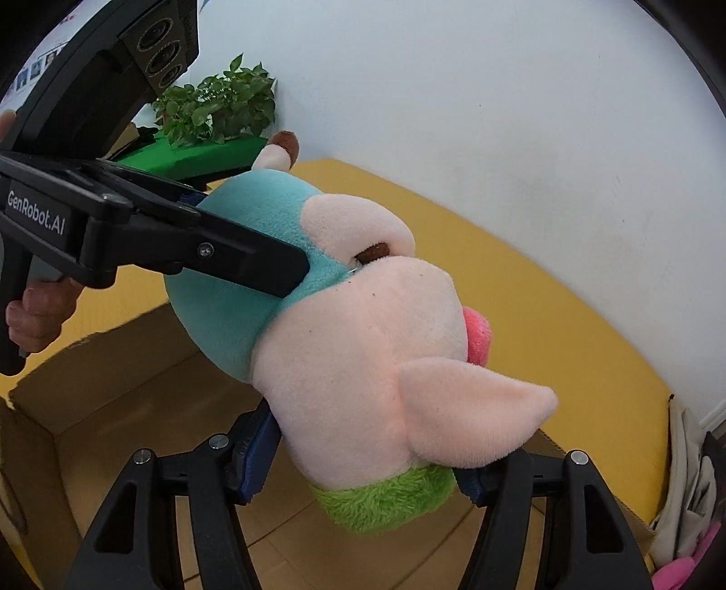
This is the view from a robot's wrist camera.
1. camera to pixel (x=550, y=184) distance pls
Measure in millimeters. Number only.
365
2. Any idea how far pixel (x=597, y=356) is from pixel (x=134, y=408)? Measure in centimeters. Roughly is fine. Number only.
58
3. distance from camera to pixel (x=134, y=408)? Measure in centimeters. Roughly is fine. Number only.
17
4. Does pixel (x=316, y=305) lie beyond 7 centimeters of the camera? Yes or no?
yes
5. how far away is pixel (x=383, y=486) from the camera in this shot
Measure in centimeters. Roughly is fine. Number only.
8
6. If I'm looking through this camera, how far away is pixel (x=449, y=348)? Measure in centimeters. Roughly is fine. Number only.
8
